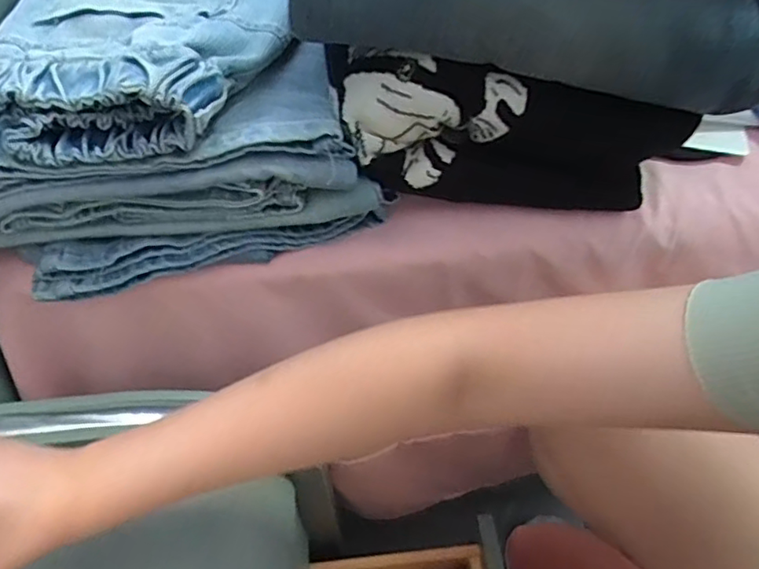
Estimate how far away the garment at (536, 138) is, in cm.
38.8
